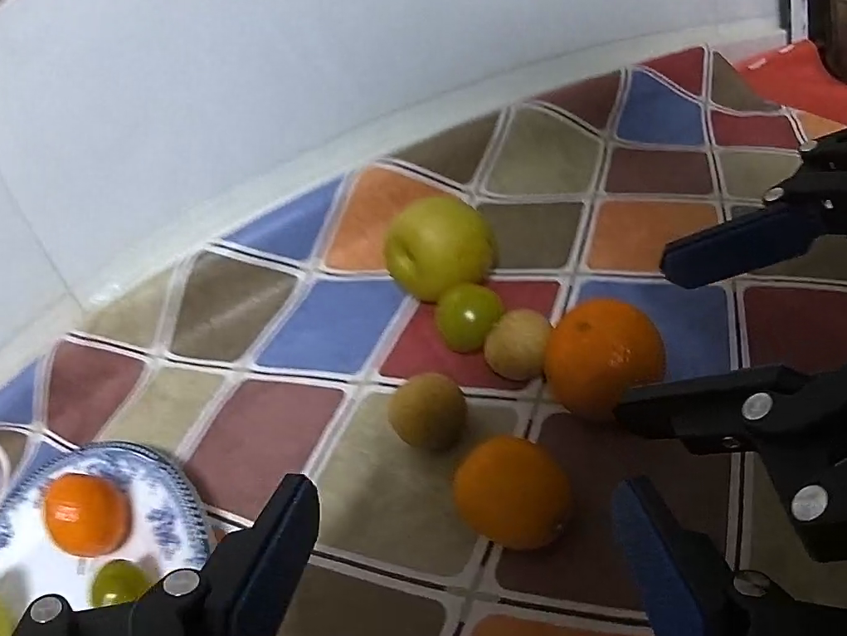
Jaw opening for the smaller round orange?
about 0.034 m

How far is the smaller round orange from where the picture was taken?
about 0.135 m

